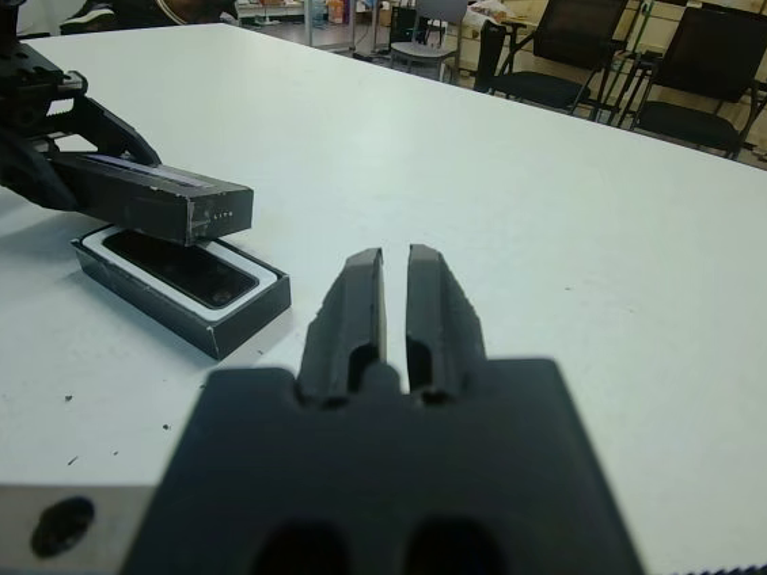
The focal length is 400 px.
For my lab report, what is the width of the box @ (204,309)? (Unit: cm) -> 4.4 centimeters
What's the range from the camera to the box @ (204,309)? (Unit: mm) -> 176 millimeters
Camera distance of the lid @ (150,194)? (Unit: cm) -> 19.8 centimeters
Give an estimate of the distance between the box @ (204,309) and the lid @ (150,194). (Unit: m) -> 0.070 meters
